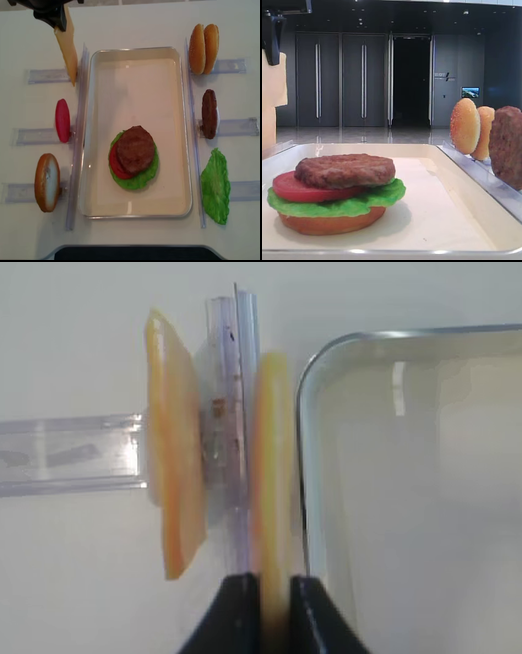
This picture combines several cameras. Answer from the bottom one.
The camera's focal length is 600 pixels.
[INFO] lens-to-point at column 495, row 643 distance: 28.5cm
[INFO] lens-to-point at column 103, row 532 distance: 28.2cm
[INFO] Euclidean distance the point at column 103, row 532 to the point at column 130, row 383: 7.1cm
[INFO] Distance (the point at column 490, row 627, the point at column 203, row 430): 16.5cm
